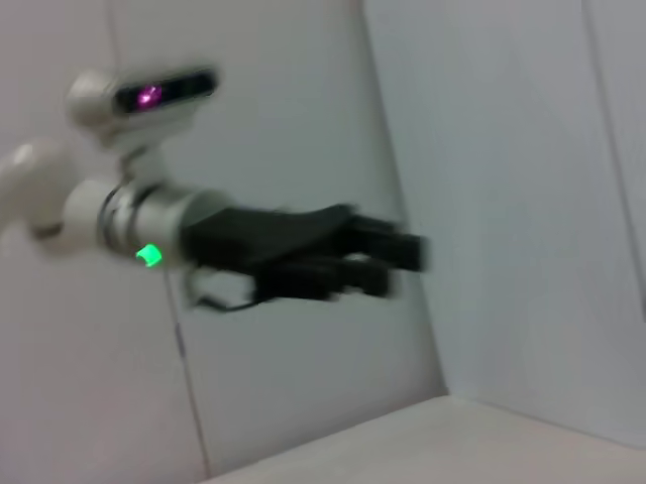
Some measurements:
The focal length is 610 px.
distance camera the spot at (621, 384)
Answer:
63.5 cm
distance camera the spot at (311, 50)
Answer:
87.9 cm
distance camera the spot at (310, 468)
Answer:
76.2 cm
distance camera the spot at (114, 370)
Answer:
78.7 cm
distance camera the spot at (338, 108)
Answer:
89.1 cm
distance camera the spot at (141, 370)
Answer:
79.7 cm
